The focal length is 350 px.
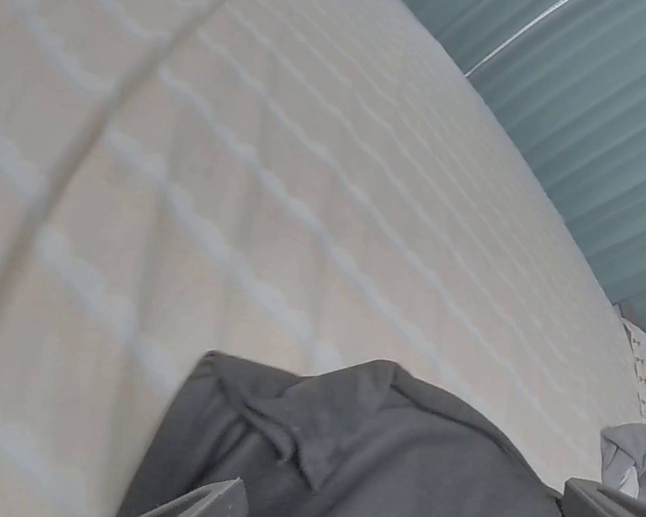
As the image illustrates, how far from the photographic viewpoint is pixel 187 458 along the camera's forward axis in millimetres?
142

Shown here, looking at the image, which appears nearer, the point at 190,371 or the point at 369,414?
the point at 190,371

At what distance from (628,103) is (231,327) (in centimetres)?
155.3

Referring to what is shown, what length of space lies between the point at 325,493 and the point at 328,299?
0.423ft

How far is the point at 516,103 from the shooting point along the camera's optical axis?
121.7 cm

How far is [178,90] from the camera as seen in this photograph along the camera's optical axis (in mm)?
259

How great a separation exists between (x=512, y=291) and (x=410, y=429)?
1.059 ft

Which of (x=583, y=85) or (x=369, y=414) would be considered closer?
(x=369, y=414)

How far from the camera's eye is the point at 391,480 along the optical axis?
19.3 centimetres

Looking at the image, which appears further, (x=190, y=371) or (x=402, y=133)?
(x=402, y=133)

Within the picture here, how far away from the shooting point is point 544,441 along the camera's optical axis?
0.324 metres

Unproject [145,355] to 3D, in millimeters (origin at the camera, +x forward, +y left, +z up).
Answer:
(163, 90, -45)

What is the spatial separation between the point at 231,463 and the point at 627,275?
180.7 cm

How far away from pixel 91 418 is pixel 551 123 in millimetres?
1568

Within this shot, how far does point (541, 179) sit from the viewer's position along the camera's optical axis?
50.65 inches

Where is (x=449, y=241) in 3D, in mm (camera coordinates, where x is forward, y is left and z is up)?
(397, -150, 24)

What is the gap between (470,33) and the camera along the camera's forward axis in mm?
1181

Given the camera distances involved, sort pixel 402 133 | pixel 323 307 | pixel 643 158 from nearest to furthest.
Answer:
pixel 323 307 → pixel 402 133 → pixel 643 158

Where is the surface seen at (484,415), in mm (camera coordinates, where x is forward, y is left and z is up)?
(283, -151, -149)

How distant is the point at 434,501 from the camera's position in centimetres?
20.0

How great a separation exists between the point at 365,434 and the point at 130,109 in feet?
0.882

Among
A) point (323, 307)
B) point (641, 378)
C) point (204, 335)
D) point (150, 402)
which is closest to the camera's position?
point (150, 402)

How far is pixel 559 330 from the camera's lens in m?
0.519
